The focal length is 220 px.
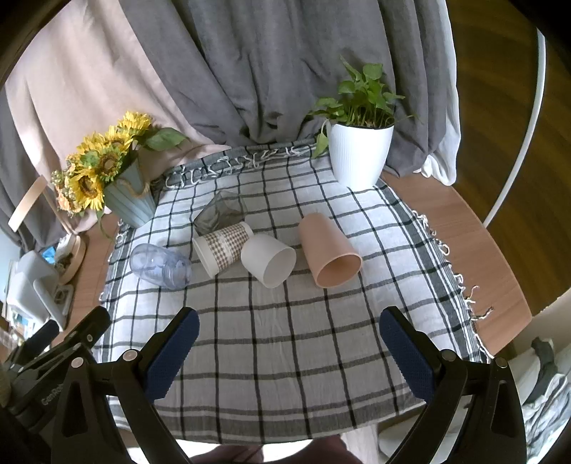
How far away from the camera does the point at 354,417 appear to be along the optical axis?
209mm

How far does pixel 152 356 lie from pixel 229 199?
442 millimetres

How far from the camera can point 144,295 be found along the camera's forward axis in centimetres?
35.4

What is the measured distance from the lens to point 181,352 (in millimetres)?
84

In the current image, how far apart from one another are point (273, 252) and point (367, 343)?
7.24 inches

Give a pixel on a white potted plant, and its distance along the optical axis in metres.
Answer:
(360, 153), 0.378 metres

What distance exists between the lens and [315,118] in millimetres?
523

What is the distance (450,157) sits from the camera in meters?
0.406

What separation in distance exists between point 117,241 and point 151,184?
7.50 inches

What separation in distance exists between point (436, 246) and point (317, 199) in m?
0.261

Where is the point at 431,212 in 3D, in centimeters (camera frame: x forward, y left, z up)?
(40.6, -31.4, 7.2)

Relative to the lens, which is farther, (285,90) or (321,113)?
(285,90)

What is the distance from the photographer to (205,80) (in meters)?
0.351

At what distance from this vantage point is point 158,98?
0.394m

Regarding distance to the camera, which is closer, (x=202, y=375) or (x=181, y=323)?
(x=181, y=323)

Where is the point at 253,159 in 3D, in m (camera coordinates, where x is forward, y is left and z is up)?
(0.529, 0.090, 0.221)

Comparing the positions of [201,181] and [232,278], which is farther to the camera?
[201,181]

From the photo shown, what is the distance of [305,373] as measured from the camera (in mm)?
257
